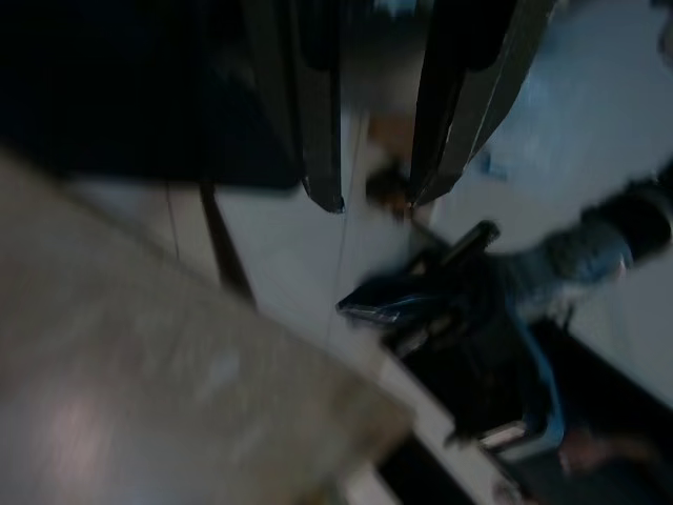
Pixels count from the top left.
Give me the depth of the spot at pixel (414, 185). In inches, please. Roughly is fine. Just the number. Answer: 4
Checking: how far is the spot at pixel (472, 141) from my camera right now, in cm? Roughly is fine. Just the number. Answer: 8
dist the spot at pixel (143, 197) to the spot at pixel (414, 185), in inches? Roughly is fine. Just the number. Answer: 37
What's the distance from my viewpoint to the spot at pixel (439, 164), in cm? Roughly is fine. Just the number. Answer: 9
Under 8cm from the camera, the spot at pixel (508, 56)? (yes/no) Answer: Yes
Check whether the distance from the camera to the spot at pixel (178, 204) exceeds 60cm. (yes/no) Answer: Yes
